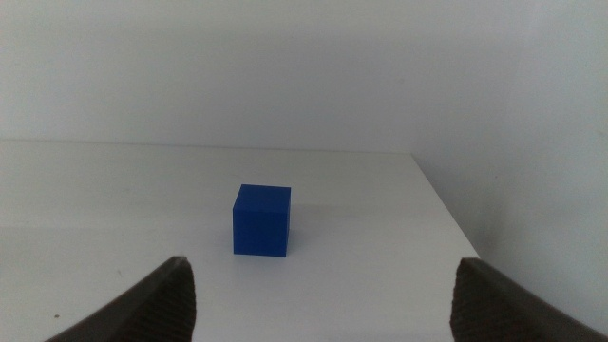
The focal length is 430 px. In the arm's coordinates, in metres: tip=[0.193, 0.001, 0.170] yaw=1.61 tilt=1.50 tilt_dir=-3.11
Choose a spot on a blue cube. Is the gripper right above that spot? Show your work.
Blue cube: at (261, 220)
Where the gripper would land: below the image
Gap right in the image ≈ -0.034 m
Gap up in the image ≈ 0.246 m
Image right, in the arm's axes = (cos(yaw), sin(yaw)) = (cos(1.61), sin(1.61)) = (-0.039, 0.999)
Image up, in the arm's axes = (-sin(yaw), cos(yaw)) = (-0.999, -0.039)
Move = gap right · image right + gap up · image up = -0.034 · (-0.039, 0.999) + 0.246 · (-0.999, -0.039) = (-0.244, -0.044) m
Goal = tip + move = (0.193, 0.001) + (-0.244, -0.044) = (-0.051, -0.043) m
Length of the move = √((-0.244)² + (-0.044)²) = 0.248 m
Lined up (within 0.02 m)? 0.248 ≥ 0.02, so no
